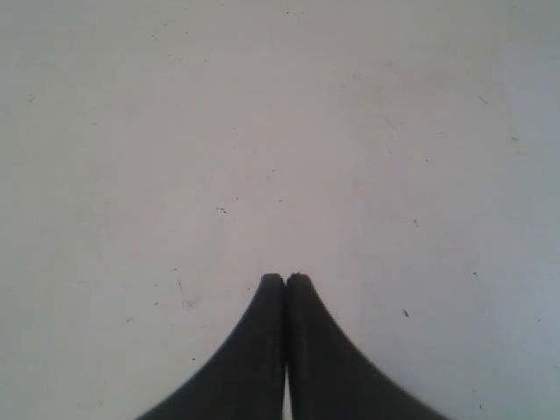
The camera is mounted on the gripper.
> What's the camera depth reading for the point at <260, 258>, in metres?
0.291 m
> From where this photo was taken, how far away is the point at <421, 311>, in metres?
0.267 m
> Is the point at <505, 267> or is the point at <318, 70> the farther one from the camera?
The point at <318, 70>
